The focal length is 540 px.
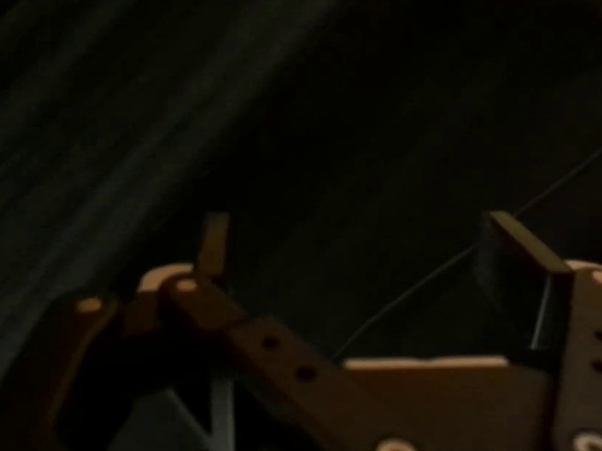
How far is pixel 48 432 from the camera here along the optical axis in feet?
0.25

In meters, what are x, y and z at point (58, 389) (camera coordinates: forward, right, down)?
(0.083, -0.038, 0.026)

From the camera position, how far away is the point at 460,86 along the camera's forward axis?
453 millimetres

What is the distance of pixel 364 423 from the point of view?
0.07m

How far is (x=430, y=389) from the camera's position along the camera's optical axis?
8.8cm

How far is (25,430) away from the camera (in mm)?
75

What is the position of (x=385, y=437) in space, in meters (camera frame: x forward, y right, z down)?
(0.070, 0.011, 0.027)

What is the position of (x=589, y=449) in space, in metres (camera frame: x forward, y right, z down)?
(0.071, 0.037, 0.029)

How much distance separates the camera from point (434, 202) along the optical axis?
0.45m

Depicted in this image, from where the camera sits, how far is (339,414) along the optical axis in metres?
0.07

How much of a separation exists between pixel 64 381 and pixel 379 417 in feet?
0.16

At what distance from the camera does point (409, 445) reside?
0.226 ft

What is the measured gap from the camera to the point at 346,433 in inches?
2.75
